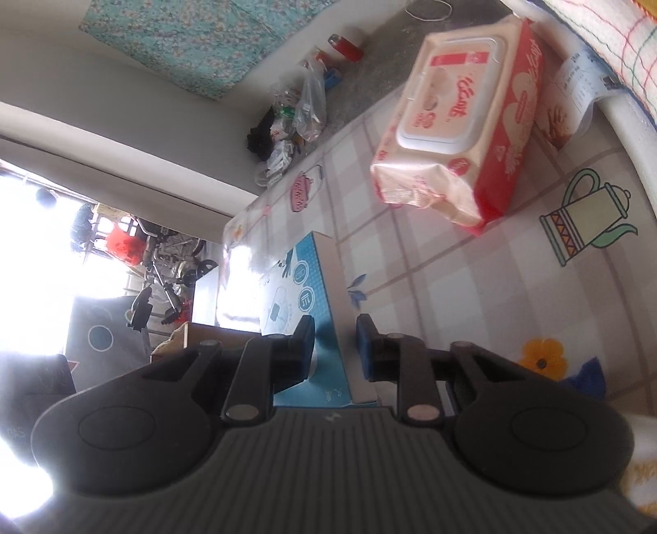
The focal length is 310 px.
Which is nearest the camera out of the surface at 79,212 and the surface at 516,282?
It looks like the surface at 516,282 is nearer.
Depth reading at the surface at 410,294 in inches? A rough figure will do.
That's 10 inches.
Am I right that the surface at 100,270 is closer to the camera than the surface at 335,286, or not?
no
